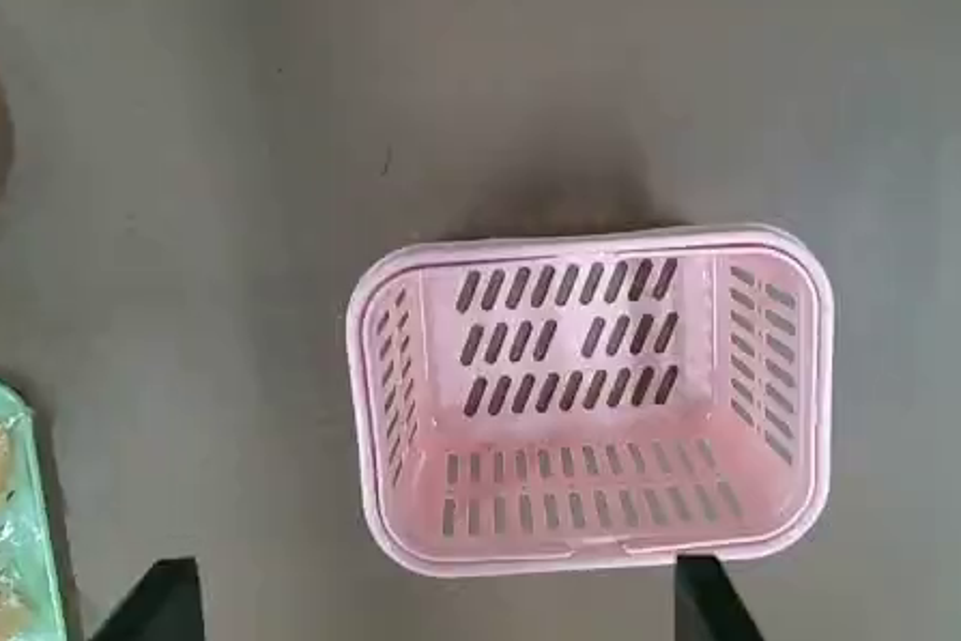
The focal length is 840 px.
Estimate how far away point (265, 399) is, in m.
0.631
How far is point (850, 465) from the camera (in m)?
0.637
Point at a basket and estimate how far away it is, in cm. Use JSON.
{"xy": [577, 401], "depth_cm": 62.6}
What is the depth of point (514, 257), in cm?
44.9
